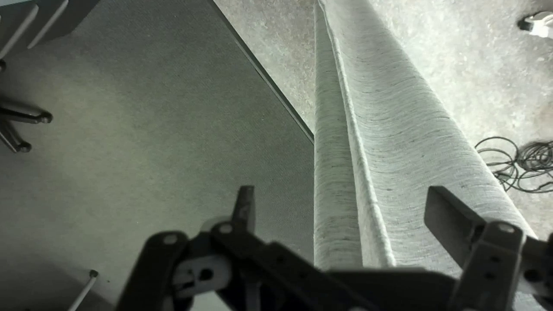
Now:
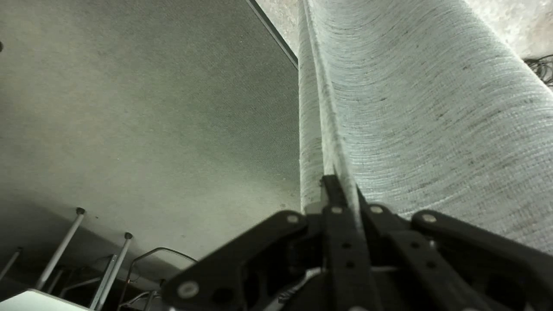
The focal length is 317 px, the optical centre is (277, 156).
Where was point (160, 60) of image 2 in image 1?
[188, 133]
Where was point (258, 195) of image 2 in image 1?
hidden
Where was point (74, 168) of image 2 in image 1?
[95, 230]
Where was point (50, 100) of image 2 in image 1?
[84, 166]
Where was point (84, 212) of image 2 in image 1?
[96, 275]
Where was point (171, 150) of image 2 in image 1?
[189, 216]
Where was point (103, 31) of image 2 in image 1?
[141, 107]
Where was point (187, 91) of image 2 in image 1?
[210, 161]
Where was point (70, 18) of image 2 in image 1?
[115, 96]
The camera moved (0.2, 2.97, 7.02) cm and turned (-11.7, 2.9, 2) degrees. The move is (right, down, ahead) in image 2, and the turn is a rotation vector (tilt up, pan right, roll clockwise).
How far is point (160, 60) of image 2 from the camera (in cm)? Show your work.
In image 1: (188, 133)
Lens distortion: small
With the camera's turn undone = (188, 133) rotated by (11.7, -2.9, -2) degrees = (165, 69)
Disparity in y = 69 − 60 = 9 px, too small to triangulate
Estimated depth ≈ 169.1 cm
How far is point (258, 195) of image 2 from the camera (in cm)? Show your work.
In image 1: hidden, so can't triangulate
Estimated depth ≈ 243.3 cm
